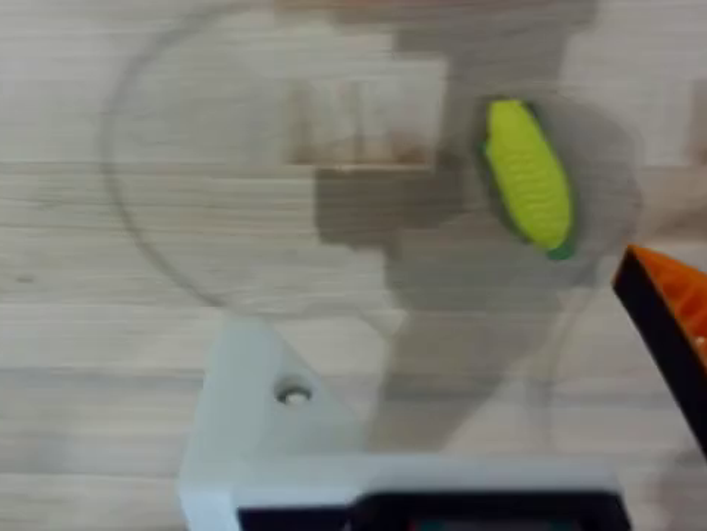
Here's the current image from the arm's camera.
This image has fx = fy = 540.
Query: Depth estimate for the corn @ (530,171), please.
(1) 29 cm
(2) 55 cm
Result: 1
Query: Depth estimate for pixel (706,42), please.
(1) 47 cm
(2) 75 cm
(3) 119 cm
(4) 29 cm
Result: 4
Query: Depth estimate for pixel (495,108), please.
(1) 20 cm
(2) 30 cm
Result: 2
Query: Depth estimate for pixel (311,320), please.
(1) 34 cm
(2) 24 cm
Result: 1
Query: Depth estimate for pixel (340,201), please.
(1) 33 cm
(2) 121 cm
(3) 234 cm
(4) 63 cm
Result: 1
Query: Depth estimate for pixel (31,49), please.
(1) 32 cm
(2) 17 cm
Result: 1
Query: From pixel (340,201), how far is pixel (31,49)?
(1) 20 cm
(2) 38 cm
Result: 1
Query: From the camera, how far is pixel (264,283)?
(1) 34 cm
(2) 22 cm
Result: 1
